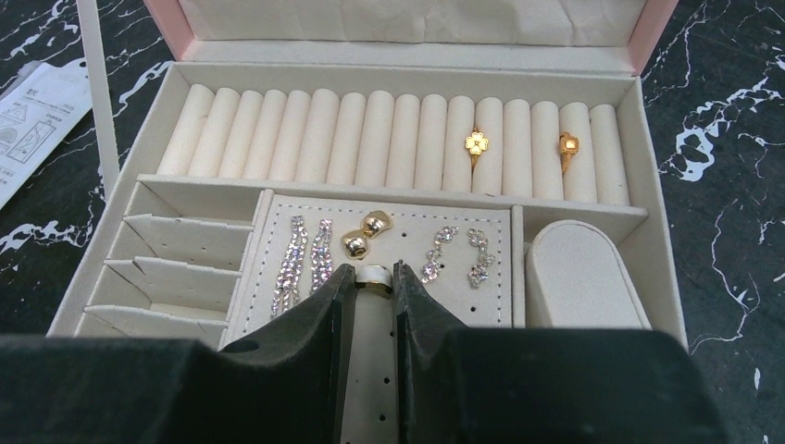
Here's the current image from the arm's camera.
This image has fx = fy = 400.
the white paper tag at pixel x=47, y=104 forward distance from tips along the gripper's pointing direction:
18.7 cm
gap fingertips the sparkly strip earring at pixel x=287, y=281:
3.4 cm
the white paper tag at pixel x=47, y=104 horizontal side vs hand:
left
